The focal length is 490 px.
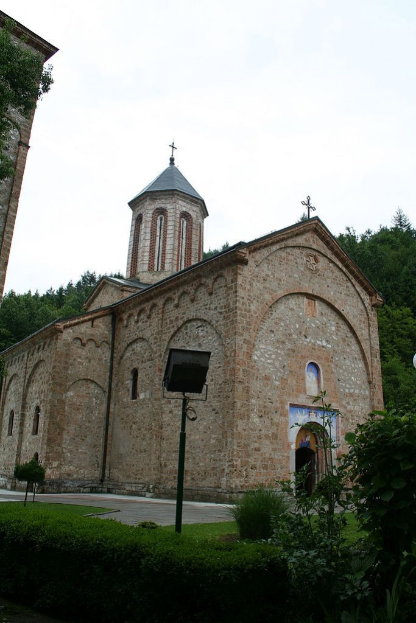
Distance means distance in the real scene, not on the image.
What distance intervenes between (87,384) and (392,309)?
23.8 meters

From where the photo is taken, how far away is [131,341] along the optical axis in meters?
18.8

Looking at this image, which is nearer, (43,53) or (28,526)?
(28,526)

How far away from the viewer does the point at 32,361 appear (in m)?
21.1

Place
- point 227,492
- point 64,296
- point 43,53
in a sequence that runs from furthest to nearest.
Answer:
1. point 64,296
2. point 43,53
3. point 227,492

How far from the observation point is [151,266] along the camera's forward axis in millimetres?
24359

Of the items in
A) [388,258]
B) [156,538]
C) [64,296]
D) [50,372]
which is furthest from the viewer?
[64,296]

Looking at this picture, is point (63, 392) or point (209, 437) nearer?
point (209, 437)

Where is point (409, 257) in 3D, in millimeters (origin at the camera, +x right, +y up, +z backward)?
(17463, 4669, -42500)

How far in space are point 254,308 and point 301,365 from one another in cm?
256

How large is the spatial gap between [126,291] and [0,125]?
14.8 meters

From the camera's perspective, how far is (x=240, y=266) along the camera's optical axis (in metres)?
14.4

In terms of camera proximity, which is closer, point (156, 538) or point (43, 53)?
point (156, 538)

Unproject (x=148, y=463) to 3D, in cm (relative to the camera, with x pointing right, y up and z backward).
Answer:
(-192, -497, -1598)

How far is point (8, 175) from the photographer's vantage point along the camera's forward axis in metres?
9.88

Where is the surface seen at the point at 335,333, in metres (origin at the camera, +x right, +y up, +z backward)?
(4.38, -0.74, -16.88)

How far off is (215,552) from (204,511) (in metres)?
7.45

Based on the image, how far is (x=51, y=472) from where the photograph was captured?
1747cm

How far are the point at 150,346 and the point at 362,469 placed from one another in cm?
1393

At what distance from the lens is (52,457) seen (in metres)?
17.5

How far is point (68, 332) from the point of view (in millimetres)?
18891

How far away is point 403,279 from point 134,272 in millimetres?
22652

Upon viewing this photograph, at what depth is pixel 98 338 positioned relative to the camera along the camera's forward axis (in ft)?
64.1
